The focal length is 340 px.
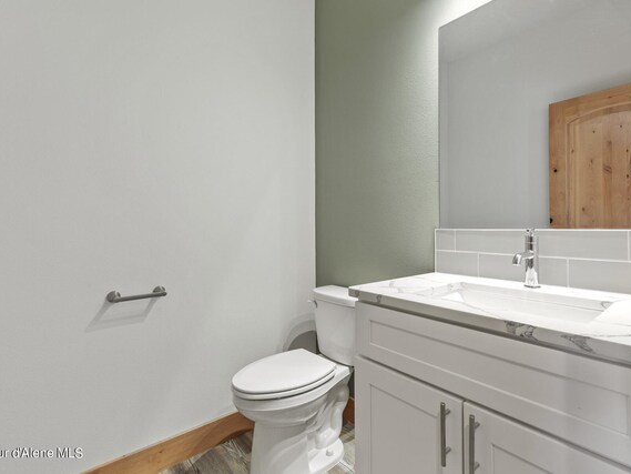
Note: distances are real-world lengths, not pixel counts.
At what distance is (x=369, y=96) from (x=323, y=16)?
0.68 meters

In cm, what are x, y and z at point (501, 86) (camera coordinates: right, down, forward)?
(69, -56, 122)

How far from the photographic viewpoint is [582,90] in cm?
102

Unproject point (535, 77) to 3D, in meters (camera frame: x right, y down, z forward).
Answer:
(0.76, -0.55, 1.13)

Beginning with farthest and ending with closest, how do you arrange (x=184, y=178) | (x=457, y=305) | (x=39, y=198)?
(x=184, y=178)
(x=39, y=198)
(x=457, y=305)

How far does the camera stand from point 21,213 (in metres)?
1.21

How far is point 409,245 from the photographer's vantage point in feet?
4.95

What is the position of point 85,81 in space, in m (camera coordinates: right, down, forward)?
(-0.88, -0.60, 1.32)

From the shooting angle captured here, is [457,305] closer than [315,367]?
Yes

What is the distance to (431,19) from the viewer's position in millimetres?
1407

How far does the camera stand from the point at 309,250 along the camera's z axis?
202 centimetres

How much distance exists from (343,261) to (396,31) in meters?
1.15

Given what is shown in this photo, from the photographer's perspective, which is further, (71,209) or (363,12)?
(363,12)

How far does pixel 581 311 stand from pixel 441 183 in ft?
2.33

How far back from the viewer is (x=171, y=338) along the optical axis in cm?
152

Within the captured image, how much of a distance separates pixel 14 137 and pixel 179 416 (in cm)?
129

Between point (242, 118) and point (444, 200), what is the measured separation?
3.52 ft

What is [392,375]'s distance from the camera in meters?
0.93

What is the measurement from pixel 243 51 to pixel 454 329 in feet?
5.44

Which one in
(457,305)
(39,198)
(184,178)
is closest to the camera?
(457,305)

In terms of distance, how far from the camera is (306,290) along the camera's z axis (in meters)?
2.00

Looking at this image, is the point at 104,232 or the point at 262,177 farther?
the point at 262,177

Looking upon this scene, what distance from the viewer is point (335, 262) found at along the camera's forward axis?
1.89 metres
